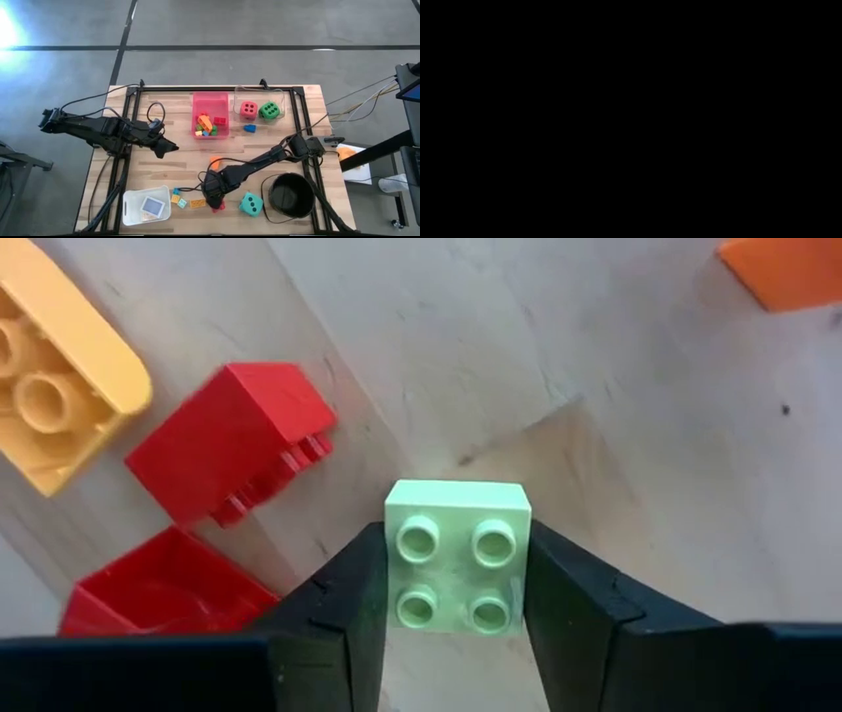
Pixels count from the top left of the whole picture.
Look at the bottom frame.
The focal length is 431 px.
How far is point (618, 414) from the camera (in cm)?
10.1
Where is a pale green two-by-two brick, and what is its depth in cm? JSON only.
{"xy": [460, 554], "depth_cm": 9.5}
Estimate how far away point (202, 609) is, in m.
0.108
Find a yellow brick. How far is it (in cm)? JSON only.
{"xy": [60, 384], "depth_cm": 9.4}
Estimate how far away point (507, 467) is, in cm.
10.7
